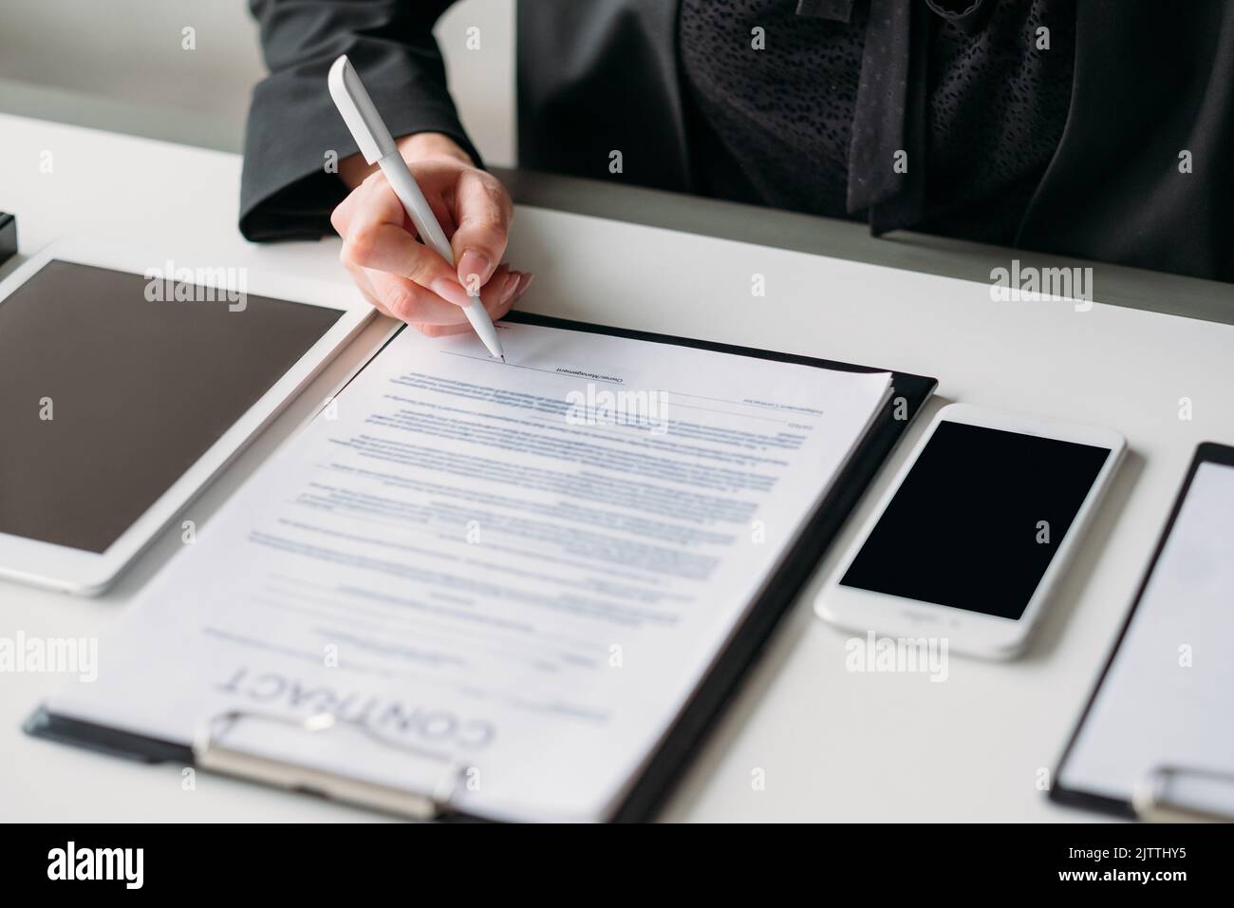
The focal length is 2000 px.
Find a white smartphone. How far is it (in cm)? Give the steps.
Location: (975, 530)
Edges: (850, 629), (1096, 426)
Span in pixels = √((1096 - 850)² + (629 - 426)²) = 319 px
Real span ≈ 11.4 cm
Distance from the camera = focal length · real span / span in pixels = 2000 · 11.4 / 319 = 71.5 cm
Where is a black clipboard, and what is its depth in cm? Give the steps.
Location: (720, 664)
Edges: (29, 731), (930, 391)
Span in pixels = √((930 - 29)² + (731 - 391)²) = 963 px
Real span ≈ 32.3 cm
Distance from the camera = focal length · real span / span in pixels = 2000 · 32.3 / 963 = 67.1 cm
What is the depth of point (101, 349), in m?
0.821
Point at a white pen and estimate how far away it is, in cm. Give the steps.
Location: (400, 179)
Edges: (333, 66), (504, 360)
Span in pixels = √((504 - 333)² + (360 - 66)²) = 340 px
Real span ≈ 13.5 cm
Distance from the camera = focal length · real span / span in pixels = 2000 · 13.5 / 340 = 79.4 cm
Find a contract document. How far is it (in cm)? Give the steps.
Location: (490, 563)
Edges: (52, 711), (885, 403)
Span in pixels = √((885 - 52)² + (711 - 403)²) = 888 px
Real span ≈ 31.0 cm
Distance from the camera = focal length · real span / span in pixels = 2000 · 31.0 / 888 = 69.8 cm
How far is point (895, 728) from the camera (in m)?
0.652
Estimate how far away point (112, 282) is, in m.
0.873
